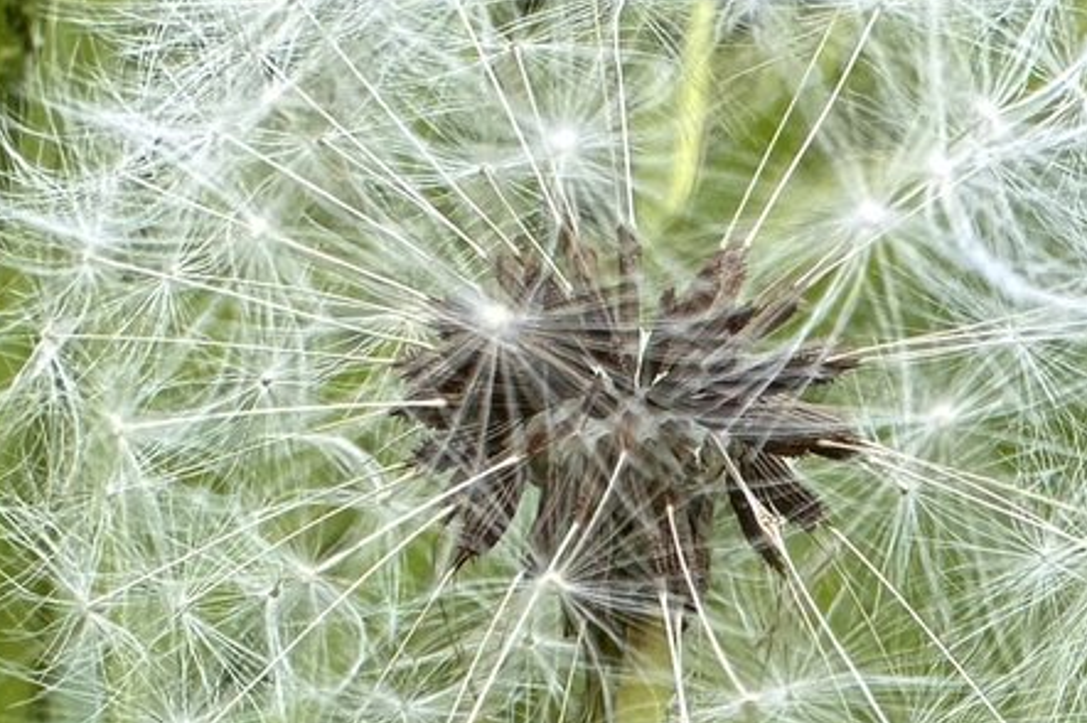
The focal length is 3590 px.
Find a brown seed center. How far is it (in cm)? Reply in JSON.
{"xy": [620, 424], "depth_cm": 10.9}
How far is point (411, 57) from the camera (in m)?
0.132
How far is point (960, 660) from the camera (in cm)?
12.6
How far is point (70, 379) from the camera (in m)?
0.127
